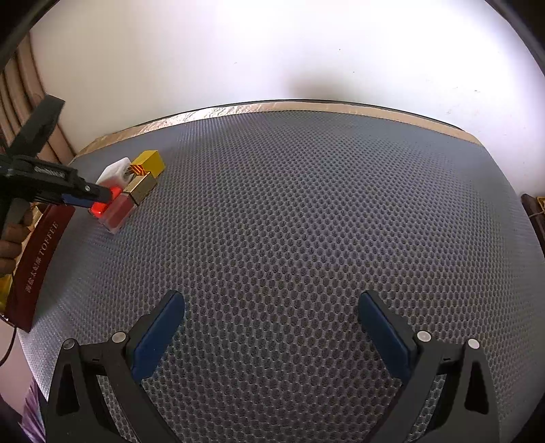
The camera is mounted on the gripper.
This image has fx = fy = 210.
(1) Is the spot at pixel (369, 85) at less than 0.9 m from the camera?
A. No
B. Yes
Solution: B
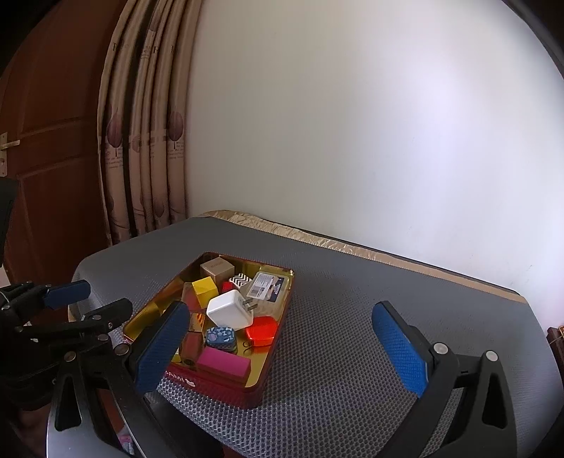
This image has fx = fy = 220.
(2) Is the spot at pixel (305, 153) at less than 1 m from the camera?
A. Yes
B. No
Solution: A
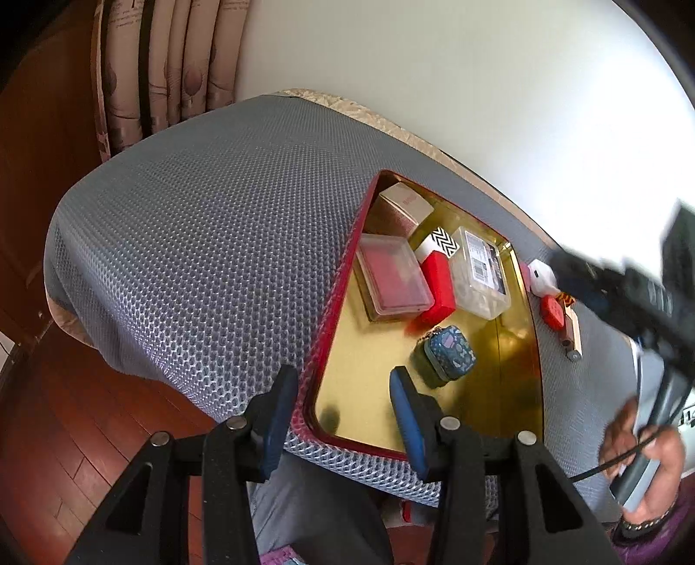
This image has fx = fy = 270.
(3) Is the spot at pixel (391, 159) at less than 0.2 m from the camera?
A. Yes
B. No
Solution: B
